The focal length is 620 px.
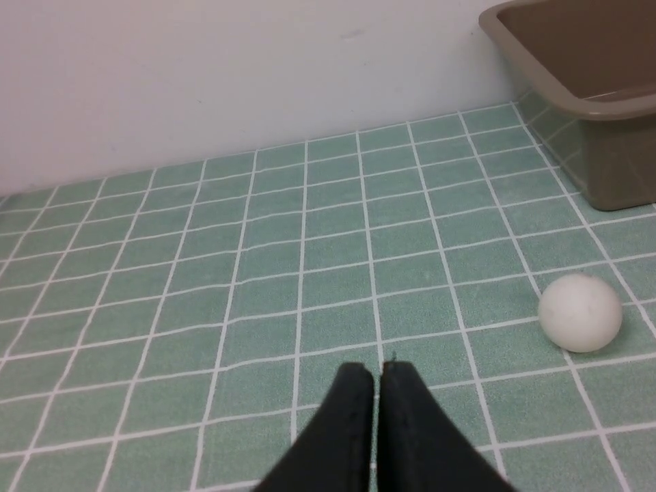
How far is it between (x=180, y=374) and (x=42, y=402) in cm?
7.8

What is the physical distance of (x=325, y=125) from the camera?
556mm

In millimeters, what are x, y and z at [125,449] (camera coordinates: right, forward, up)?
(-102, 317, -103)

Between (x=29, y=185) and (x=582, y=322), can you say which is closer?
(x=582, y=322)

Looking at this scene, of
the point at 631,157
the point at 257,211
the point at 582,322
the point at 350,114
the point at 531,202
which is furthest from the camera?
the point at 350,114

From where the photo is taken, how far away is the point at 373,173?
1.618 ft

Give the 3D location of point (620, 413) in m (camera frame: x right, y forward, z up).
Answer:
(0.134, 0.277, -0.077)

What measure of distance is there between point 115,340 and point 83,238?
138 millimetres

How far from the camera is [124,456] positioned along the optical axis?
314mm

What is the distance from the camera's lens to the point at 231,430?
1.028 feet

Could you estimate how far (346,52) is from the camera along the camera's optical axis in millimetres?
518

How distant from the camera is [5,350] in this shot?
15.75 inches

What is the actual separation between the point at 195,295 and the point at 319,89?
8.85 inches

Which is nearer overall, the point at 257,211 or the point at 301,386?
the point at 301,386

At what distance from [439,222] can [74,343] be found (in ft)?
0.815

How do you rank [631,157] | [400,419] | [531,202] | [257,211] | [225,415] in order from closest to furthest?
1. [400,419]
2. [225,415]
3. [631,157]
4. [531,202]
5. [257,211]

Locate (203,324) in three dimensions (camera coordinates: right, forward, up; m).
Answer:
(-0.076, 0.384, -0.049)

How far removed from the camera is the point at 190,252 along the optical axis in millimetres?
451

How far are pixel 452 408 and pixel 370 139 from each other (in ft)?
0.986

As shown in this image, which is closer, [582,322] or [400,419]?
[400,419]

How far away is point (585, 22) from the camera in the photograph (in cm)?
48.7

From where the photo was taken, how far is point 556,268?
1.190 feet

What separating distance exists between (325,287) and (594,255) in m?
0.166
